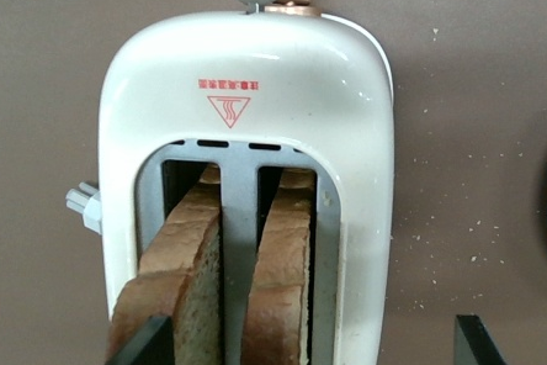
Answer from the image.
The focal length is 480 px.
- Should the hand be moved left or right to match up with the bread slice at (x=274, y=348)?
= left
